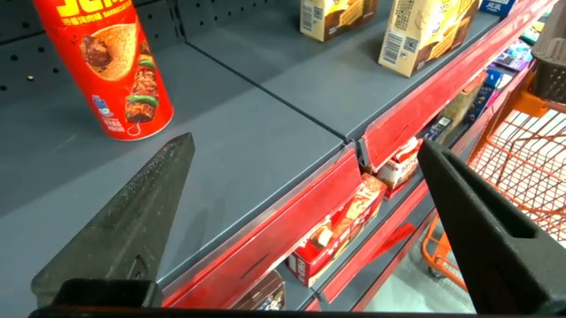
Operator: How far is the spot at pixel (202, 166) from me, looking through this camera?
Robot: 241 mm from the camera.
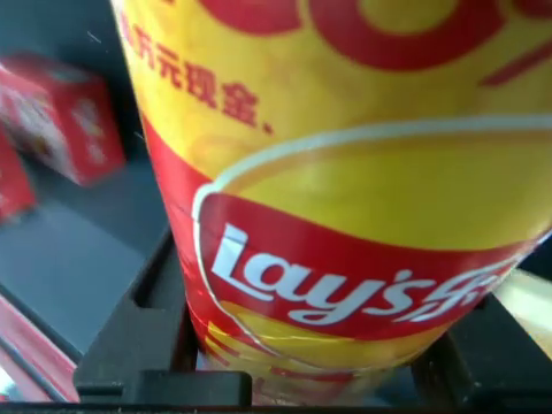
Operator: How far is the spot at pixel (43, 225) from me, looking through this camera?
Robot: 518 mm from the camera.
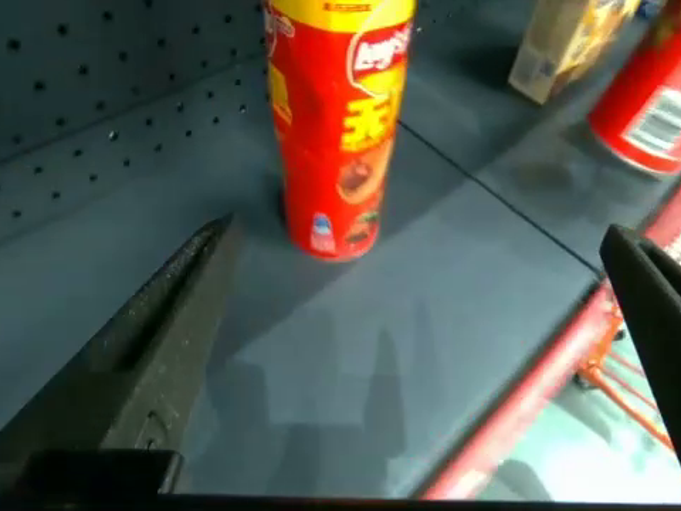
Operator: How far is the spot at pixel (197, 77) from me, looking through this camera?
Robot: 332 mm from the camera.
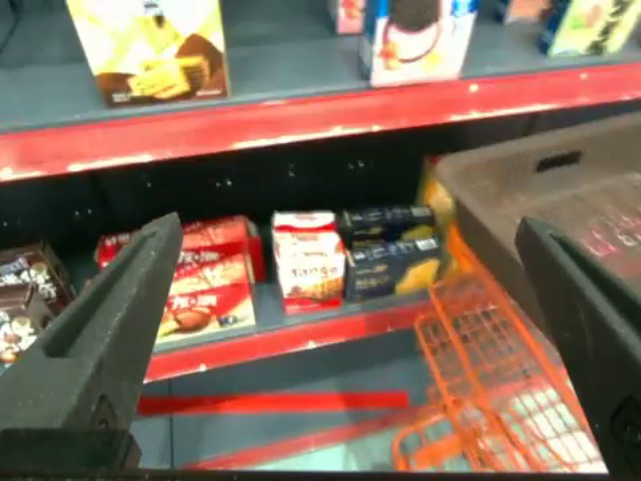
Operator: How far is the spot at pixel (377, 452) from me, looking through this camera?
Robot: 1020 mm from the camera.
